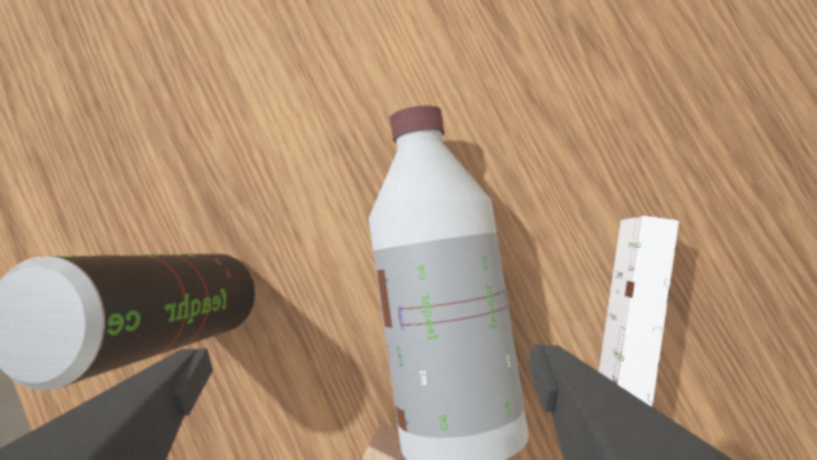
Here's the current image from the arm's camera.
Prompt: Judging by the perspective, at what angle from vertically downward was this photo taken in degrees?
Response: 9 deg

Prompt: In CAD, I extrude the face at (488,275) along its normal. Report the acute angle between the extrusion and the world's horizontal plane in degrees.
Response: 40 deg

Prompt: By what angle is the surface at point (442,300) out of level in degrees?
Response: 4 deg

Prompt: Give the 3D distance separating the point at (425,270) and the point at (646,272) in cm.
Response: 11.6 cm

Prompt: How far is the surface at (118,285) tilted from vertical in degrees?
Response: 0 deg

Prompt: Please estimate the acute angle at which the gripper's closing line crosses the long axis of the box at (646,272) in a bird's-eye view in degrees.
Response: 80 deg

